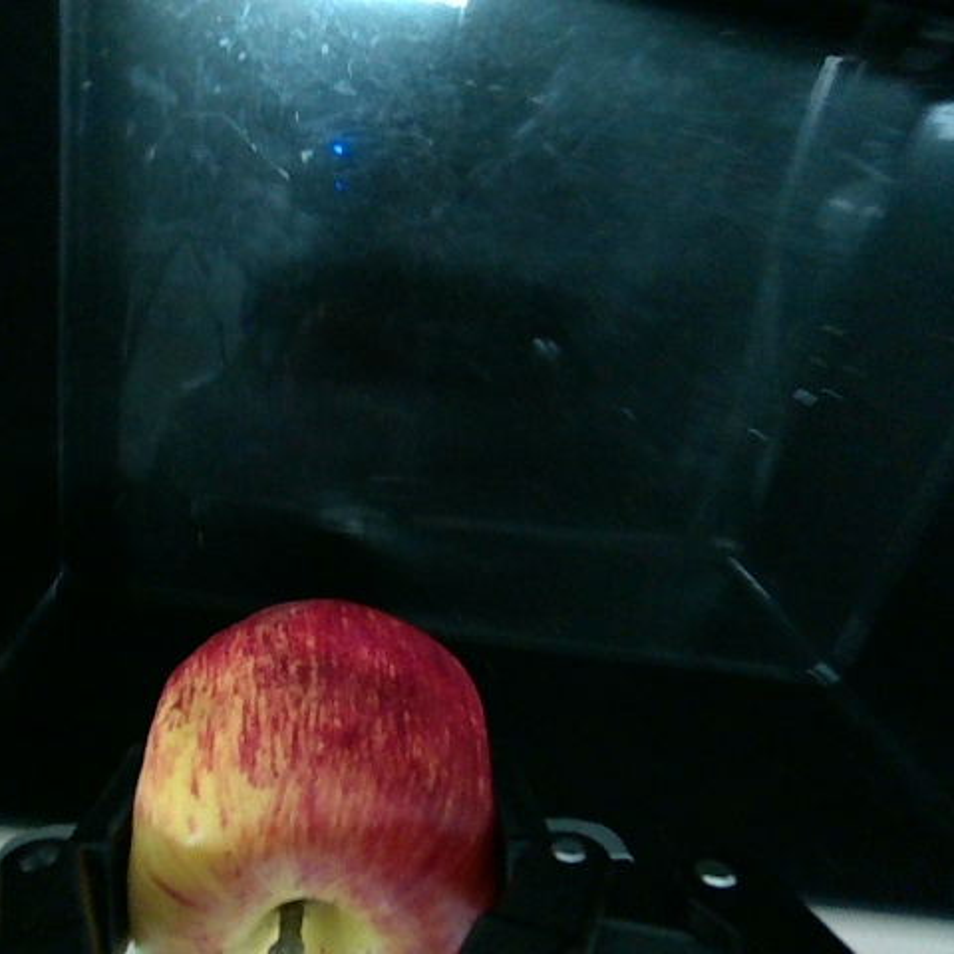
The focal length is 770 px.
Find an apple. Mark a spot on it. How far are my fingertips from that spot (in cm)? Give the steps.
Where the fingertips would meet: at (323, 776), depth ≈ 16.4 cm
Apple: at (315, 805), depth ≈ 11.9 cm
Ahead = object depth − fingertip depth = 11.9 − 16.4 = -4.5 cm
Right of the fingertips ≈ 0.1 cm
Down from the fingertips ≈ -1.2 cm
Distance = √(ahead² + right² + down²) = √((-4.5)² + 0.1² + (-1.2)²) = 4.7 cm
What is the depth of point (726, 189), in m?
0.219
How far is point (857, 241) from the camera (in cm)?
22.6
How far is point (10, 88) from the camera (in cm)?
18.4
